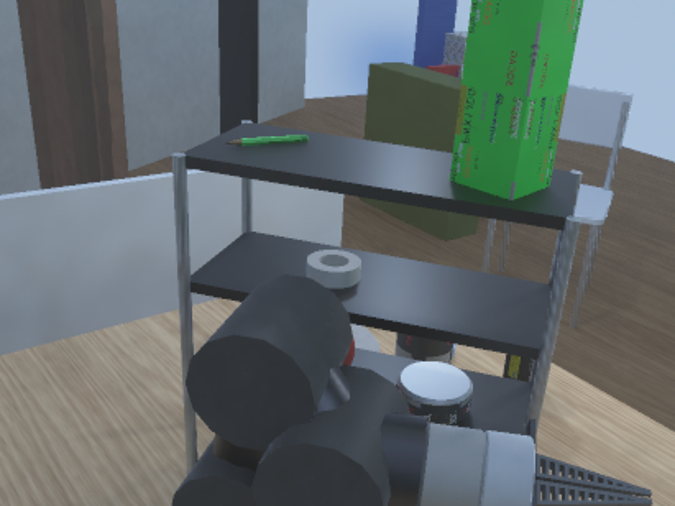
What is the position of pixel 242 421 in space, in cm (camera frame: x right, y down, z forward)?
(-7.4, 13.3, 57.6)

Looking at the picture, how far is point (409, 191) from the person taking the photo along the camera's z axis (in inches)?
25.77

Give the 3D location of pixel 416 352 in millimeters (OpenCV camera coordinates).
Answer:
(112, 140, 1014)

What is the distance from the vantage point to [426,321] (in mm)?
709

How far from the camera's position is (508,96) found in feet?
2.044

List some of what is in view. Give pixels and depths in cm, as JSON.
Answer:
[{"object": "can", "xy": [436, 391], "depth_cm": 76.8}, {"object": "box", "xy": [518, 64], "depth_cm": 60.9}]

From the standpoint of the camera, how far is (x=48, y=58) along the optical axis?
231.6cm

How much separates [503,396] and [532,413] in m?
0.138

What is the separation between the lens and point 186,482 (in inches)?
24.46

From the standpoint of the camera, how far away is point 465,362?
3.830ft

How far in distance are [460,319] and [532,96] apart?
0.752ft

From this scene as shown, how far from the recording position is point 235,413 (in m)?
0.575

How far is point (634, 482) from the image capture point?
909 millimetres
